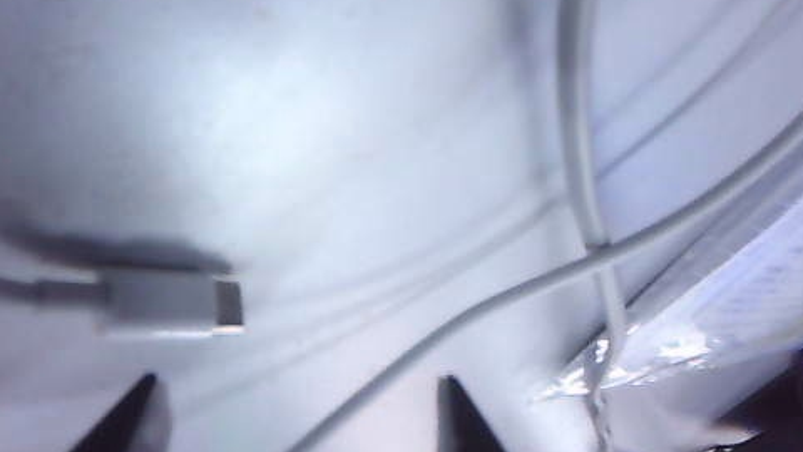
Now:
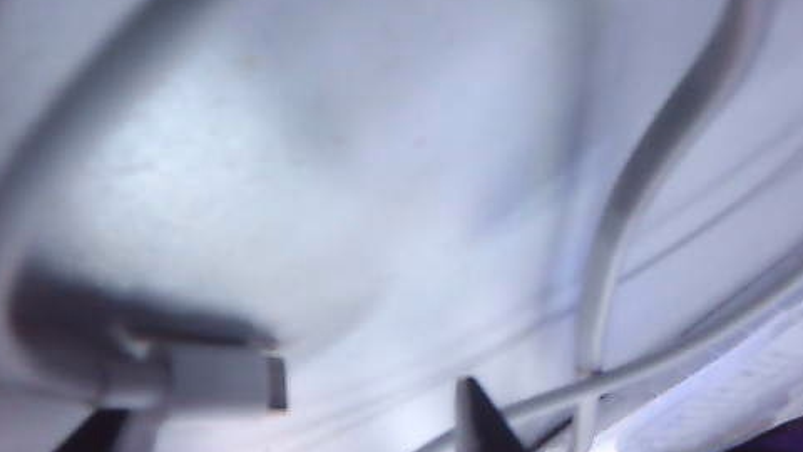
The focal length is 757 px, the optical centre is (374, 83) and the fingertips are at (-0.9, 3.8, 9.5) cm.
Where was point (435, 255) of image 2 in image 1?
[397, 138]
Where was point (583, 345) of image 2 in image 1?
[584, 225]
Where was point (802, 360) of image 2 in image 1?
out of view
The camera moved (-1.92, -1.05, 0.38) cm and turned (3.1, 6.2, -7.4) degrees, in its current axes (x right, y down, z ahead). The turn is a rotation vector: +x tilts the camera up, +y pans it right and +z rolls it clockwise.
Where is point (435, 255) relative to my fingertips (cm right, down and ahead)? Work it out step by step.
Same point in image 1: (397, 138)
Lens distortion: small
With the camera's turn undone = (397, 138) rotated by (-3.1, -6.2, 7.4) degrees = (305, 177)
Shift in x = 305 - 435 = -130 px
Pixels from centre = 305 - 374 = -69 px
Depth = (focal length × move right - pixels from centre × move ahead) / shift = (757 × (-1.92) - (-69) × 0.38) / (-130) = (-1453.44 - (-26.22)) / (-130) = -1427.22 / (-130) = 11.0 cm
Right of the camera = (x - centre x) × depth / focal length = (435 - 374) × 11.0 / 757 = 0.9 cm
Down from the camera = (y - centre y) × depth / focal length = (255 - 83) × 11.0 / 757 = 2.5 cm
Offset = (right, down, depth) - fingertips = (0.9, 2.5, 11.0) - (-0.9, 3.8, 9.5) = (1.8, -1.3, 1.5) cm
Between the fingers? no
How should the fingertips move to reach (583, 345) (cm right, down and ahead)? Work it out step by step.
Same point in image 1: (584, 225)
Lens distortion: small
With the camera's turn undone = (584, 225) rotated by (-3.1, -6.2, 7.4) degrees = (478, 285)
Shift in x = 478 - 583 = -105 px
Pixels from centre = 478 - 374 = 104 px
Depth = (focal length × move right - pixels from centre × move ahead) / shift = (757 × (-1.92) - 104 × 0.38) / (-105) = (-1453.44 - 39.52) / (-105) = -1492.96 / (-105) = 14.2 cm
Right of the camera = (x - centre x) × depth / focal length = (583 - 374) × 14.2 / 757 = 3.9 cm
Down from the camera = (y - centre y) × depth / focal length = (345 - 83) × 14.2 / 757 = 4.9 cm
Offset = (right, down, depth) - fingertips = (3.9, 4.9, 14.2) - (-0.9, 3.8, 9.5) = (4.8, 1.1, 4.7) cm
Between the fingers? no
